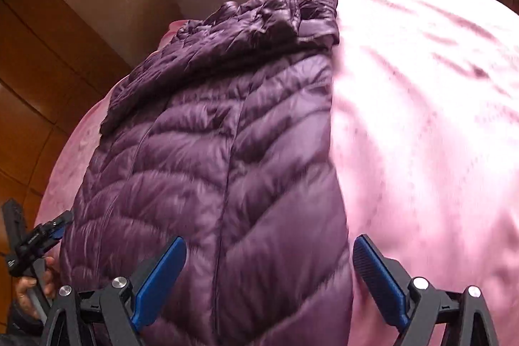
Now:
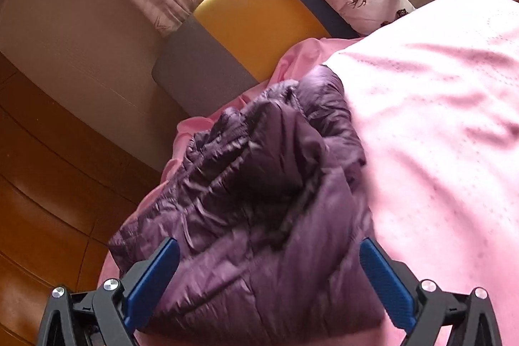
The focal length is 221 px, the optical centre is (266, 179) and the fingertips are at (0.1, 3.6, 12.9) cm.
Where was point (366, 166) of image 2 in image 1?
[338, 45]
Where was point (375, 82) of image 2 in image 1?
[367, 8]
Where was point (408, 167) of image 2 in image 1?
[376, 58]
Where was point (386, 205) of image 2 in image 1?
[348, 75]
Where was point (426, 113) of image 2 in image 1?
[402, 35]
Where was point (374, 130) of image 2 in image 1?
[353, 33]
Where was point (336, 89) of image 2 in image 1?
out of view
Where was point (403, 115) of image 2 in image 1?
[382, 31]
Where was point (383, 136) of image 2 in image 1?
[359, 38]
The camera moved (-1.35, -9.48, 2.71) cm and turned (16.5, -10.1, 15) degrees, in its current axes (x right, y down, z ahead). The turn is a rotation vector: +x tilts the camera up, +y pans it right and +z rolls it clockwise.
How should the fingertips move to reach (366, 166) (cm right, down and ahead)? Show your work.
In image 1: (338, 45)
Lens distortion: too large to triangulate
Depth ≈ 21.3 cm
Right of the camera ≈ 10.4 cm
Down from the camera ≈ -1.4 cm
From the fingertips = (right, down, depth) − fingertips = (10.4, -1.4, 21.3) − (0.1, 3.6, 12.9) = (10.3, -5.0, 8.4) cm
Between the fingers? no
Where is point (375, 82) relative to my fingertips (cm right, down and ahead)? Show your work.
In image 1: (367, 8)
Lens distortion: too large to triangulate
Depth ≈ 26.1 cm
Right of the camera ≈ 15.3 cm
Down from the camera ≈ -13.7 cm
From the fingertips = (right, down, depth) − fingertips = (15.3, -13.7, 26.1) − (0.1, 3.6, 12.9) = (15.2, -17.3, 13.2) cm
Between the fingers? no
